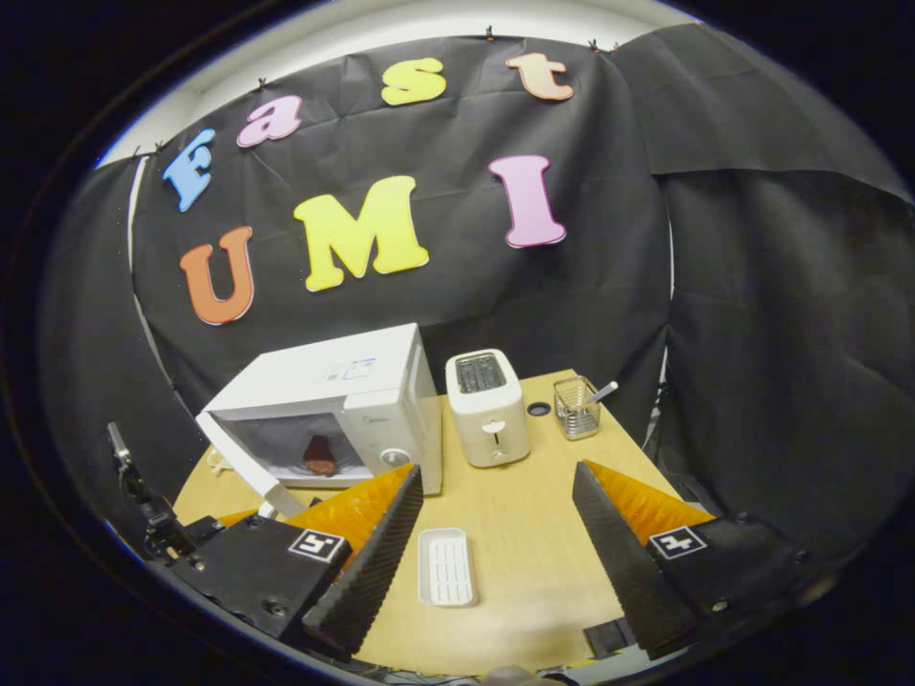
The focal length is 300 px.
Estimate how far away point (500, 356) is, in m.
0.59
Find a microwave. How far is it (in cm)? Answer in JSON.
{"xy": [349, 382], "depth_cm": 40.1}
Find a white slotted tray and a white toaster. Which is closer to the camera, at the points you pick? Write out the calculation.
White slotted tray: pixel (447, 567), depth ≈ 31.2 cm
White toaster: pixel (489, 405), depth ≈ 45.1 cm
Depths: 31.2 < 45.1
Closer: white slotted tray
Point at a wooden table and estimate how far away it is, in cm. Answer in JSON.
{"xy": [530, 534], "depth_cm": 36.7}
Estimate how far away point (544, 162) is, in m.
0.69
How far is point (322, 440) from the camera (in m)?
0.53
